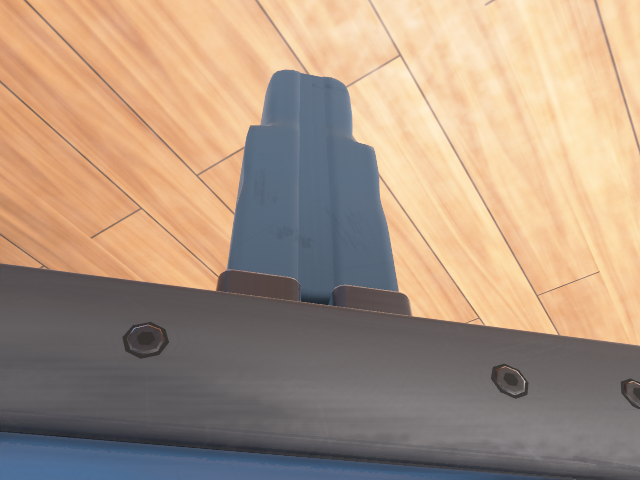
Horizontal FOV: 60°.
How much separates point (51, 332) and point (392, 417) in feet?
0.124

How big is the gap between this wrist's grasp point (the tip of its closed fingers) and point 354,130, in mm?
764

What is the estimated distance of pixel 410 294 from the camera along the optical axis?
116.5 cm

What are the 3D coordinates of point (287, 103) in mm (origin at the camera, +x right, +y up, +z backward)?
(-7, 31, -126)

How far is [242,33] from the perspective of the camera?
78.8cm

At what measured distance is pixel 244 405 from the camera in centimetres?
5.8

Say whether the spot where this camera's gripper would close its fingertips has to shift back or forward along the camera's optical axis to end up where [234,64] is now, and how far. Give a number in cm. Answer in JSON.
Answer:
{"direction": "forward", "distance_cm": 66.8}

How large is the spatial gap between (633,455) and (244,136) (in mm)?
873

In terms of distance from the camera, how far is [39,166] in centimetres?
93.1

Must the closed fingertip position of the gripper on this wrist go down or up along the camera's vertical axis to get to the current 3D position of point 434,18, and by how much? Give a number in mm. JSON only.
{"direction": "up", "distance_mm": 278}

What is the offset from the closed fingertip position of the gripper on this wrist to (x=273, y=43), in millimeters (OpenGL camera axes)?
(-62, 250, -648)

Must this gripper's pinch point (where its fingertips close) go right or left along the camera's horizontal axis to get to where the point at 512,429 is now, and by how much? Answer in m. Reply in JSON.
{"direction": "right", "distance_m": 0.027}

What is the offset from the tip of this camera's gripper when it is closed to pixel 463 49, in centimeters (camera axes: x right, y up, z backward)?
(21.4, 24.5, -66.0)

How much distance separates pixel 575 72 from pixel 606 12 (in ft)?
0.296

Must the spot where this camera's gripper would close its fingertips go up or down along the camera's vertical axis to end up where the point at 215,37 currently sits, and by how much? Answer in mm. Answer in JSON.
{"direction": "up", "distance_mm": 256}

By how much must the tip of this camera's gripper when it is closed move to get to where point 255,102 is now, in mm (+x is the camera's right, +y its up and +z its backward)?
(-95, 180, -710)

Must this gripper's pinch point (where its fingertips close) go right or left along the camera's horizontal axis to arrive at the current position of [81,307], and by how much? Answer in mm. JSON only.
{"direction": "left", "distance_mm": 22}

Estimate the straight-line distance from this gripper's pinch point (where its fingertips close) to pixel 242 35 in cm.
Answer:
69.8

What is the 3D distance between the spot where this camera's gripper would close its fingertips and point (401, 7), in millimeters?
692

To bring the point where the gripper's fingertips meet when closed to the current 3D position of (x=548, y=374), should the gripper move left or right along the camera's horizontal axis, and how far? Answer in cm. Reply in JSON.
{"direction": "right", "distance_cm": 3.4}
